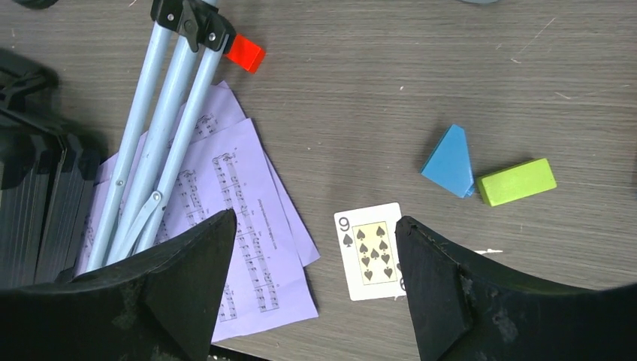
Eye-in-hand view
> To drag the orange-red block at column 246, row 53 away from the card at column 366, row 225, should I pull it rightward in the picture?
no
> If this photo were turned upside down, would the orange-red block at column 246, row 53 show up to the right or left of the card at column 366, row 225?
right
